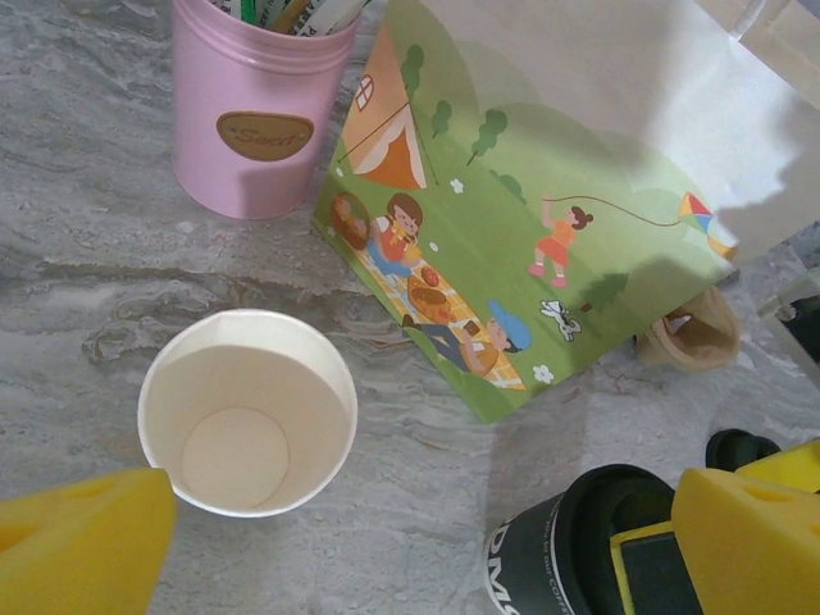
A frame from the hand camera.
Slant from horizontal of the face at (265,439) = 3°
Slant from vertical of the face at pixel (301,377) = 1°
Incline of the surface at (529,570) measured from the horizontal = 82°
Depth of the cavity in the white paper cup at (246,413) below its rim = 10.5 centimetres
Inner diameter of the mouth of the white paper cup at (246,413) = 7.9 centimetres
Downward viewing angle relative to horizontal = 54°
